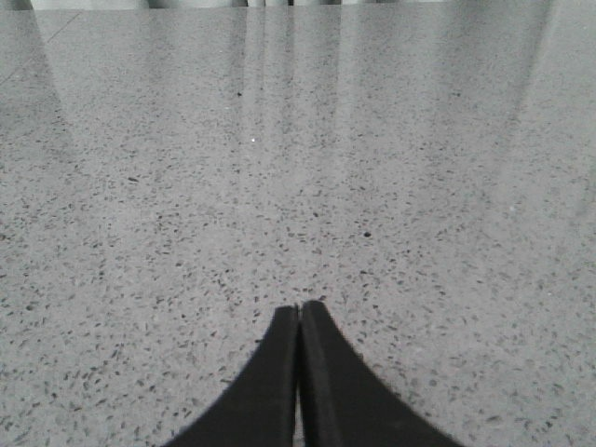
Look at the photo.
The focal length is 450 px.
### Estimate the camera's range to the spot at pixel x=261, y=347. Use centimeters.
About 9.1 cm.

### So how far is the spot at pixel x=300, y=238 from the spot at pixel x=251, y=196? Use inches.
Looks like 1.7 in.

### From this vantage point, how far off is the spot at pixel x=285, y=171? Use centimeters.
That's 25.3 cm.

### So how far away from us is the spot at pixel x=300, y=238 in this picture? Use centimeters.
Depth: 20.7 cm.

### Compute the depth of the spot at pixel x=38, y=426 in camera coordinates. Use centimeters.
Approximately 13.8 cm.

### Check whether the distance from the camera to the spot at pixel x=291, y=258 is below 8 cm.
No

